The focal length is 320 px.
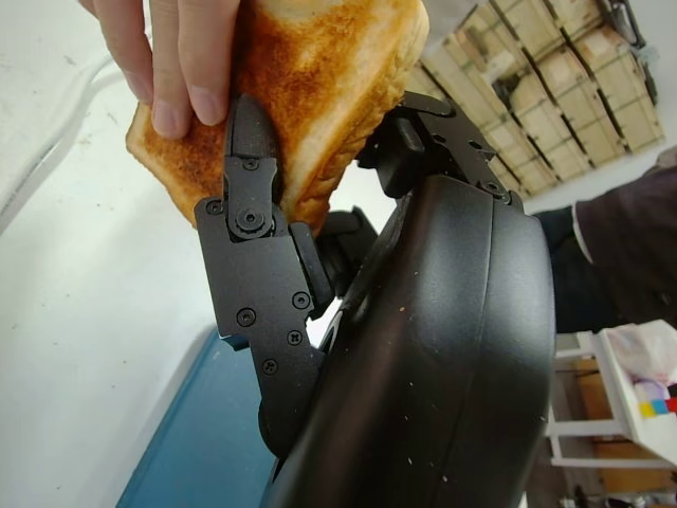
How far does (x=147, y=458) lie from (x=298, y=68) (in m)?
0.210

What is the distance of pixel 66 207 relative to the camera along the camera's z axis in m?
0.206

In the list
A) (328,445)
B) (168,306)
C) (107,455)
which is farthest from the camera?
(168,306)

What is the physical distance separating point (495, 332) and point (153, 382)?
0.203 meters

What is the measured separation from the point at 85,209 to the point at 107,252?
0.114 feet

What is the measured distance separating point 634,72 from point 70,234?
1.926 metres

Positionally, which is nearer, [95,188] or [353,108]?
[353,108]

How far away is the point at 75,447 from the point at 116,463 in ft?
0.073

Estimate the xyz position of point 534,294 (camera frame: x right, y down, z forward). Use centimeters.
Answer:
(4.3, 1.0, 6.5)

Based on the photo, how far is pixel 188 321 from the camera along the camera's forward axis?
222 millimetres

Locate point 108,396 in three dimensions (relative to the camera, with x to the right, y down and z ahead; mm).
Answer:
(-123, 83, 177)

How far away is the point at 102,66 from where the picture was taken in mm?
268

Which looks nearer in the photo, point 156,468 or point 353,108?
point 353,108

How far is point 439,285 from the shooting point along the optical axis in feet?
0.204

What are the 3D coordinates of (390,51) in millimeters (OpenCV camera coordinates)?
(17, -53, 86)

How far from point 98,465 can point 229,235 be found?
0.566ft

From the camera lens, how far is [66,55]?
25.2 centimetres

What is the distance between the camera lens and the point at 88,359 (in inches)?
7.07

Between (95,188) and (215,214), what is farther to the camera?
(95,188)

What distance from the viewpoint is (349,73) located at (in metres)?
0.089

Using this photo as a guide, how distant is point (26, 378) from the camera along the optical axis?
160 mm

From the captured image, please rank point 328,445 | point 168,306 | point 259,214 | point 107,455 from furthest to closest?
point 168,306 > point 107,455 > point 259,214 > point 328,445

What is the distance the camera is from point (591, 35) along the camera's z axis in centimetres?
125.0
